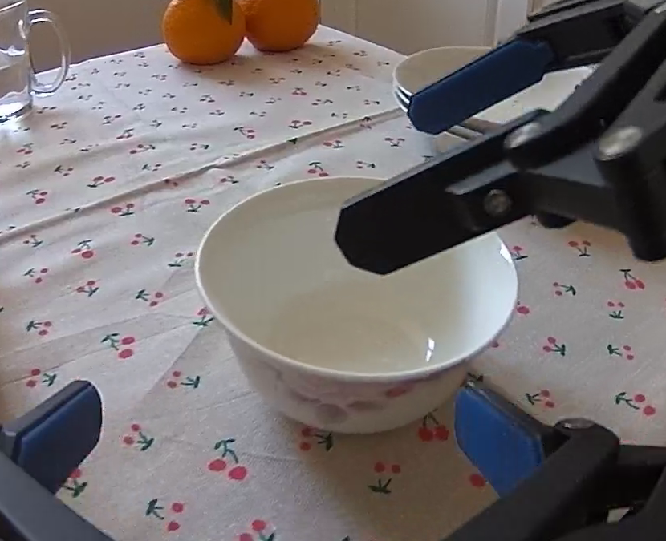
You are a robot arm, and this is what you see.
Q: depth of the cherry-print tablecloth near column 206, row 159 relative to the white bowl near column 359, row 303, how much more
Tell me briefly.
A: The gap is 13.3 centimeters.
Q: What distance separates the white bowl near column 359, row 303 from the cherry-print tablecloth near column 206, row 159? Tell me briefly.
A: That's roughly 18.3 centimeters.
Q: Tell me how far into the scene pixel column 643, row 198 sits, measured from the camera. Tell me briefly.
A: About 7.8 centimeters from the camera.
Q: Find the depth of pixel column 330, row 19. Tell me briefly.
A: Roughly 145.7 centimeters from the viewpoint.
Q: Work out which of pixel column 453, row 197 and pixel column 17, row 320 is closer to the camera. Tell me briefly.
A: Pixel column 453, row 197, it seems.
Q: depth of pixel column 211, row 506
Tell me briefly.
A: Roughly 18.4 centimeters from the viewpoint.
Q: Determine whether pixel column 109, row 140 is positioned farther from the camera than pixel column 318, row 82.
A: No
